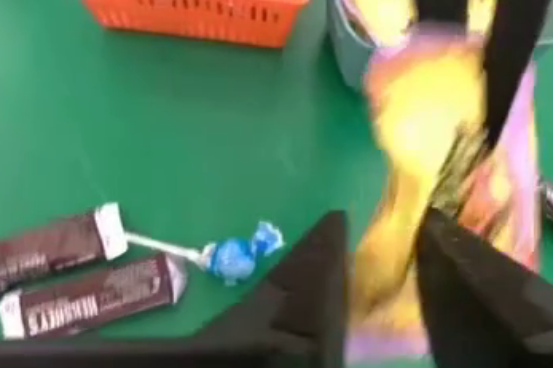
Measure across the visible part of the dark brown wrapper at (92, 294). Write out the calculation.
Actual size ≈ 2.6 cm
Edges: (87, 274), (100, 325)
Size in the image = √((100 − 87)² + (325 − 274)²) = 53 px
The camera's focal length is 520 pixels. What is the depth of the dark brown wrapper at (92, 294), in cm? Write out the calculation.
Distance = focal length × actual size / size in the image = 520 × 2.6 / 53 = 25.5 cm
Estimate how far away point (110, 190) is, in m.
0.294
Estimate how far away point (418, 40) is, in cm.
11.5
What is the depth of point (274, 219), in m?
0.299
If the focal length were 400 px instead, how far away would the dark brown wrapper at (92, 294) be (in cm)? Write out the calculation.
Distance = focal length × actual size / size in the image = 400 × 2.6 / 53 = 19.6 cm
